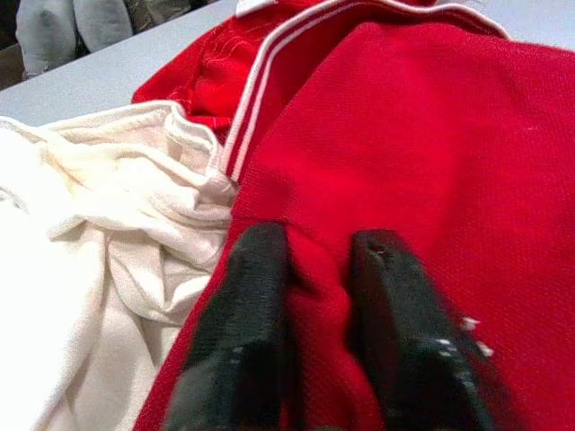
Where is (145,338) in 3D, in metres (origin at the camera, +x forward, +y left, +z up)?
(0.138, 0.055, -0.045)

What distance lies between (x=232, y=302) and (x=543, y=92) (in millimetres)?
129

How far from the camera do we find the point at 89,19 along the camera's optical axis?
937 mm

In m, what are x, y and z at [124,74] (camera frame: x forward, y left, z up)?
(0.408, 0.187, 0.169)

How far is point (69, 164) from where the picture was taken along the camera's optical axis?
15.9 centimetres

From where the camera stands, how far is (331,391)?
0.066 metres

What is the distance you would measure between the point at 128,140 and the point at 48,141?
0.114 feet

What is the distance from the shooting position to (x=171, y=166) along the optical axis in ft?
0.492

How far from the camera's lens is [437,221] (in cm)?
10.7

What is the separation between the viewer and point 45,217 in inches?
5.70

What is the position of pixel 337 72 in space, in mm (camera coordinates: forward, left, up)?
(129, -18, 54)

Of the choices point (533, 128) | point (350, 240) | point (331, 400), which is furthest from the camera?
point (533, 128)

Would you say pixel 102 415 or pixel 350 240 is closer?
pixel 350 240

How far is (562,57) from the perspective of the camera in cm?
12.6

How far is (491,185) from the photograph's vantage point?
108mm

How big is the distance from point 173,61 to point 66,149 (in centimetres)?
10.0

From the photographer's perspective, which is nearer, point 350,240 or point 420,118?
point 350,240

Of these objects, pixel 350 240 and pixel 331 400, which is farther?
pixel 350 240

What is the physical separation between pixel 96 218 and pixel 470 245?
12.9cm

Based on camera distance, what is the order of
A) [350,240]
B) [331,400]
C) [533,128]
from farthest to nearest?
[533,128] > [350,240] > [331,400]

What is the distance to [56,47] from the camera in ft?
3.053

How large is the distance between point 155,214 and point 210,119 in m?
0.070

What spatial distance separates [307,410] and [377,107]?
0.100m
